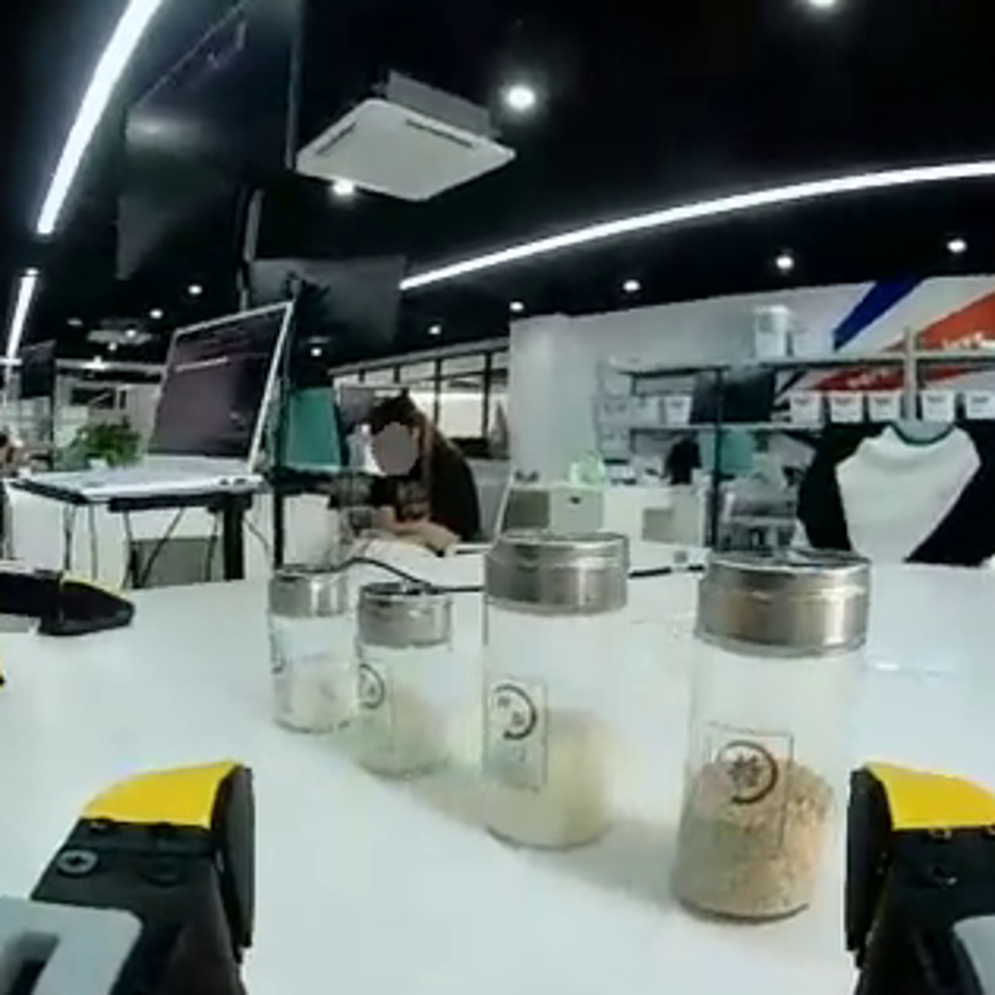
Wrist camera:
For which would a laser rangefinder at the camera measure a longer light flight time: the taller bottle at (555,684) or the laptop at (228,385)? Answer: the laptop
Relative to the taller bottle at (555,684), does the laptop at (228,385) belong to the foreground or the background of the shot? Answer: the background
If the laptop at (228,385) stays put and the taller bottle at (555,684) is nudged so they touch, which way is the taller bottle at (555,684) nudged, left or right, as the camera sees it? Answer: left
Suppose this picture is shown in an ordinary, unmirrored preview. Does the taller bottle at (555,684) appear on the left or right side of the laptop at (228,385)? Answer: right
